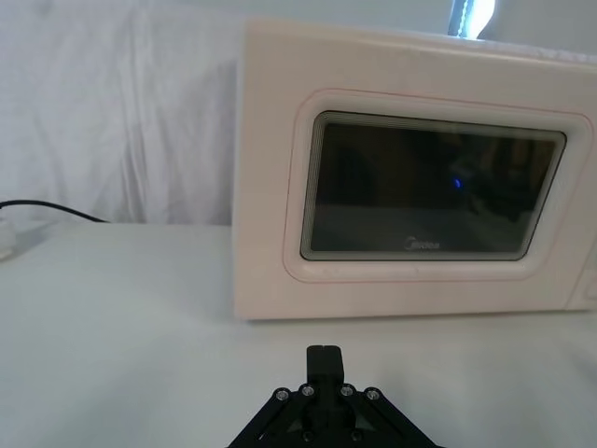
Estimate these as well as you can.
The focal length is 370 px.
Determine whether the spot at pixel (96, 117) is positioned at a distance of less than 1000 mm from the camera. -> yes
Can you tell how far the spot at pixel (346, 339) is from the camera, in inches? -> 13.1
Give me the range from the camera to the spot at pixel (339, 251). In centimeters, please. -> 32.3
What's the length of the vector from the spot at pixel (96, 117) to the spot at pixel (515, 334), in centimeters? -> 59.8
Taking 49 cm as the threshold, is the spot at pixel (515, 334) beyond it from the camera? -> no
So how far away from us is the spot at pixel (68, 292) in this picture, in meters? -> 0.364
